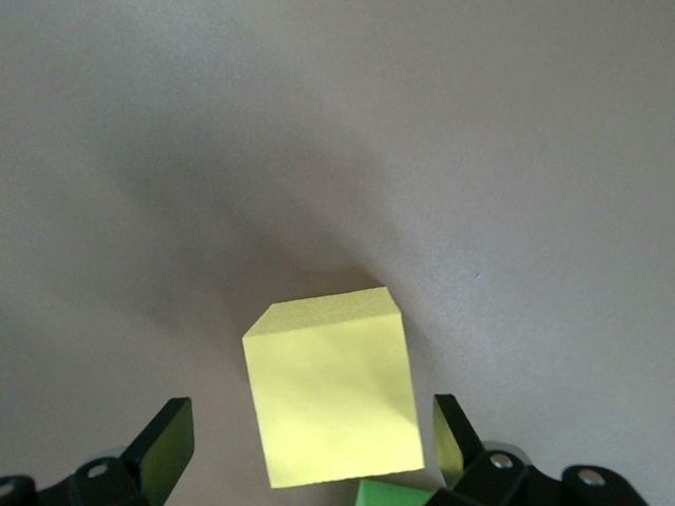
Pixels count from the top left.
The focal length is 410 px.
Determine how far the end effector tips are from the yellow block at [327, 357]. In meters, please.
Distance is 0.025 meters.
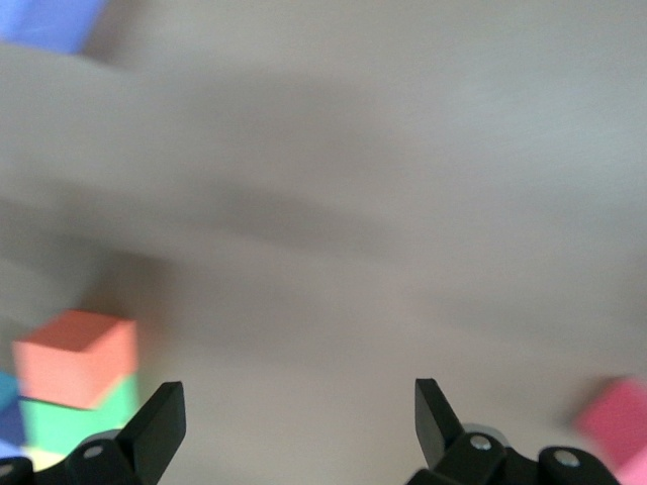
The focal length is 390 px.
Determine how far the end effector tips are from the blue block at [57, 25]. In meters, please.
Distance is 0.318 meters.
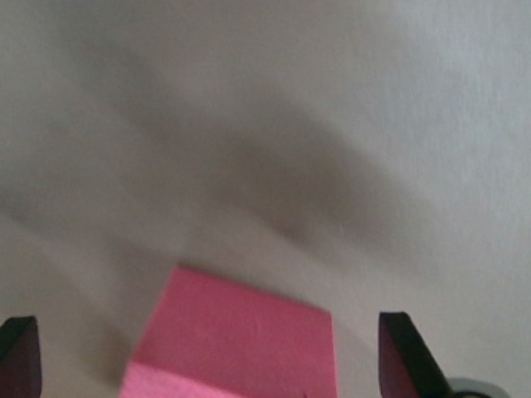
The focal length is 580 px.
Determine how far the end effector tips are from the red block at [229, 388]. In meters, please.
Distance is 0.020 meters.
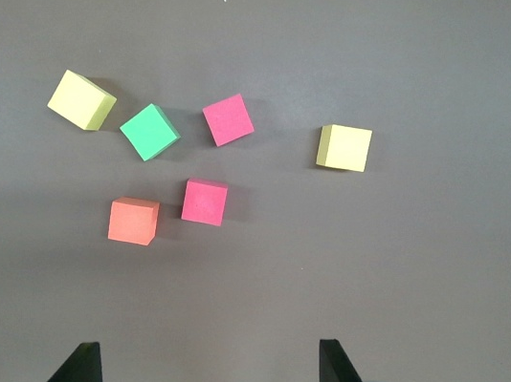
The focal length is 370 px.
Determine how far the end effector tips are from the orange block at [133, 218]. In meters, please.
Distance is 0.431 meters.
